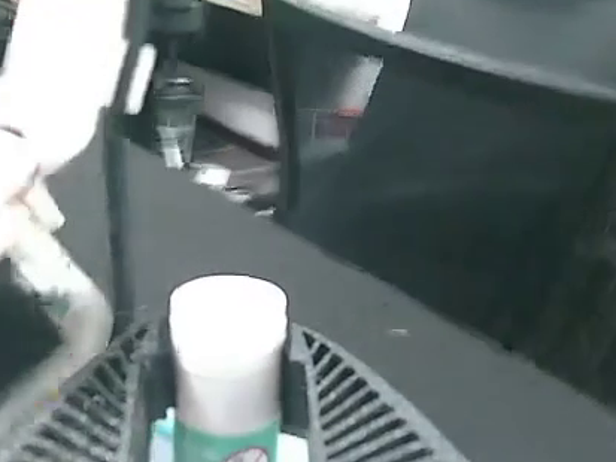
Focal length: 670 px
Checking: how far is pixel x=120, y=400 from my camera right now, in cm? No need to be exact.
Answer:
Roughly 10 centimeters
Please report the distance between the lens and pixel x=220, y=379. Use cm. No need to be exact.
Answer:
Roughly 12 centimeters
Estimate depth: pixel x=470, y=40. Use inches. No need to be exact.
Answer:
Roughly 28 inches
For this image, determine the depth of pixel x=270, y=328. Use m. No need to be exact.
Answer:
Roughly 0.12 meters
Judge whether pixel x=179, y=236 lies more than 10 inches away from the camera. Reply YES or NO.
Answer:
YES
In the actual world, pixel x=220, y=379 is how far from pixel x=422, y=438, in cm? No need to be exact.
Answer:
Roughly 4 centimeters
